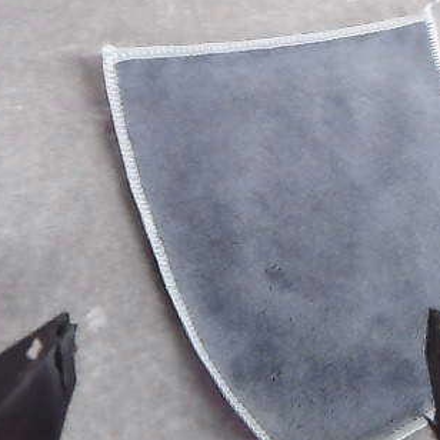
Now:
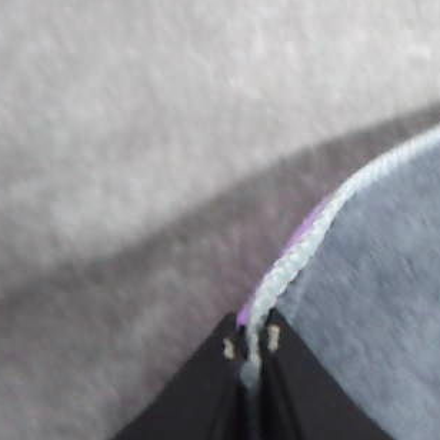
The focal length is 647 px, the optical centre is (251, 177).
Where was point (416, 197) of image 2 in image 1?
[257, 73]
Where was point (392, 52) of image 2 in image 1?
[243, 17]
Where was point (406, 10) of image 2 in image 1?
[252, 1]
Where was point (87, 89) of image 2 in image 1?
[95, 19]
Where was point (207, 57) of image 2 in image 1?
[146, 12]
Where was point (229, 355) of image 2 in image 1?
on the gripper
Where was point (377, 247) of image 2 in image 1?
[234, 89]
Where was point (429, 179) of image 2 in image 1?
[265, 67]
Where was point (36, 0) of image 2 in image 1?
out of view
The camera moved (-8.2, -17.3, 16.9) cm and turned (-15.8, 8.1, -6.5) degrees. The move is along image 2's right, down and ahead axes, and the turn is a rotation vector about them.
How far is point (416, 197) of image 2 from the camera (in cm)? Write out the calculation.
Same point in image 1: (257, 73)
Lens distortion: small
With the camera's turn undone = (257, 73) rotated by (15.8, -8.1, 6.5) degrees = (185, -129)
Shift in y = -129 - 197 = -326 px
Pixels from centre = -129 - 177 = -306 px
Depth = (focal length * move down - pixels from centre * move ahead) / shift = (647 * (-17.3) - (-306) * 16.9) / (-326) = (-11193.1 - (-5171.4)) / (-326) = -6021.7 / (-326) = 18.5 cm
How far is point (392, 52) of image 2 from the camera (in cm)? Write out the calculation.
Same point in image 1: (243, 17)
Lens distortion: small
With the camera's turn undone = (243, 17) rotated by (15.8, -8.1, 6.5) degrees = (176, -200)
Shift in y = -200 - 52 = -252 px
Pixels from centre = -200 - 177 = -377 px
Depth = (focal length * move down - pixels from centre * move ahead) / shift = (647 * (-17.3) - (-377) * 16.9) / (-252) = (-11193.1 - (-6371.3)) / (-252) = -4821.8 / (-252) = 19.1 cm
